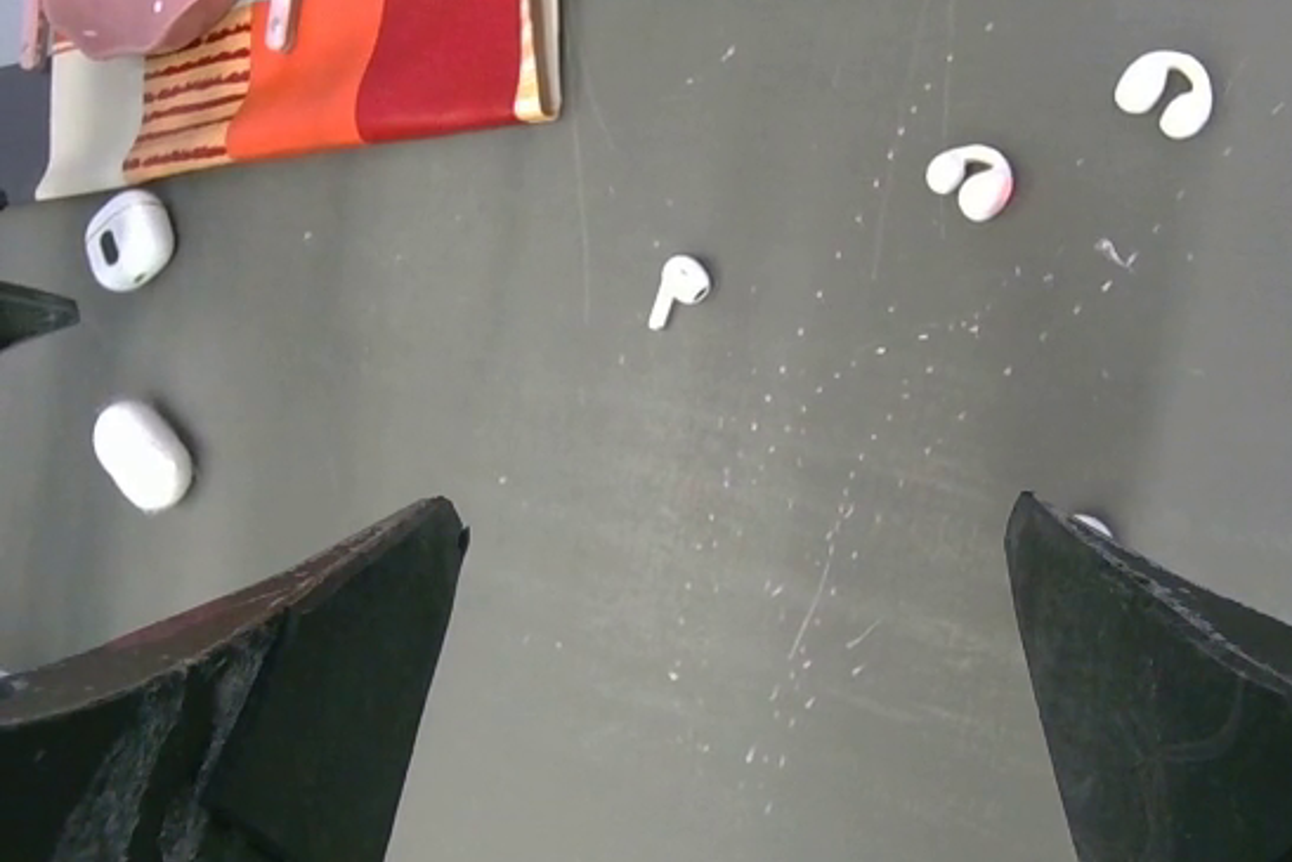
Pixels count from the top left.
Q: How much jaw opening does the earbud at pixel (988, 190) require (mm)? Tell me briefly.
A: 19 millimetres wide.
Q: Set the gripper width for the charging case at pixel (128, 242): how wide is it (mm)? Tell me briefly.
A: I'd estimate 55 millimetres.
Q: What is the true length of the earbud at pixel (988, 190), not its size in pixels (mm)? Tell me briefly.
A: Maybe 28 millimetres.
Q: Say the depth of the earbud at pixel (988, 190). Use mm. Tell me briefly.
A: Looks like 301 millimetres.
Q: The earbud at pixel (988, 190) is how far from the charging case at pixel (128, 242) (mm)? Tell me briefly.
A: Roughly 441 millimetres.
